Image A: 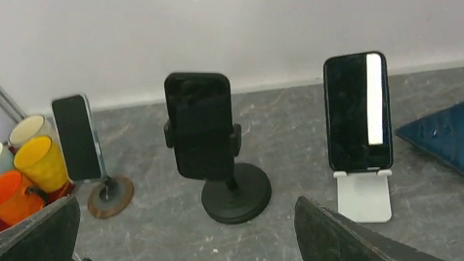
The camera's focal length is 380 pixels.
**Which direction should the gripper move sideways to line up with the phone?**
right

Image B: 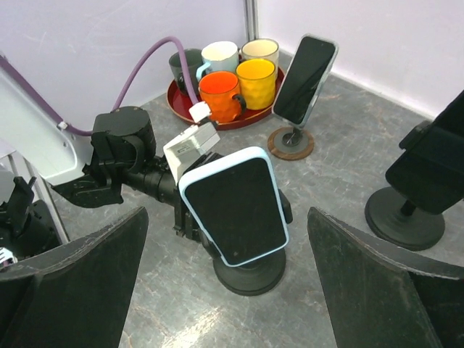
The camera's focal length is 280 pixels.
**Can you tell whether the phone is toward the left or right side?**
right

